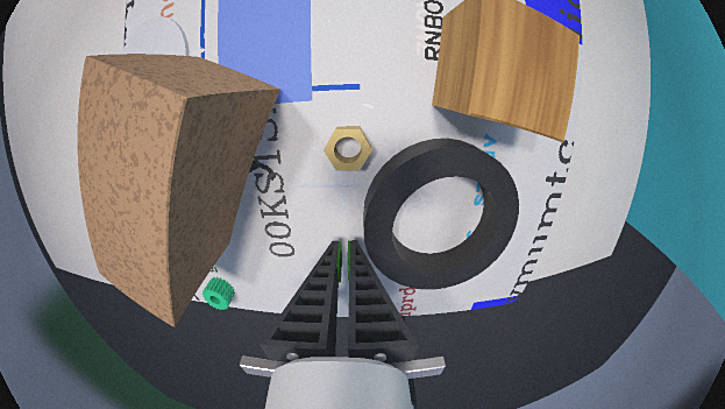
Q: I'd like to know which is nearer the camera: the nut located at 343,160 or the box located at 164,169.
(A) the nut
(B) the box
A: B
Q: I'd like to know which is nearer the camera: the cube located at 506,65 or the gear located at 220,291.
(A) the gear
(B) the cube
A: B
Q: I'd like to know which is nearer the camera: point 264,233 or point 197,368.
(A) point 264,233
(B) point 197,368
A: A
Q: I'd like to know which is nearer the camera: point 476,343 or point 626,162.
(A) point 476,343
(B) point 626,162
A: B
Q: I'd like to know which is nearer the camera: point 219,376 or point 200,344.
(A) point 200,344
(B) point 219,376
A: A
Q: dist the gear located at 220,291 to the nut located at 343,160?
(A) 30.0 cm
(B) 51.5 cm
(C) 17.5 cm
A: C
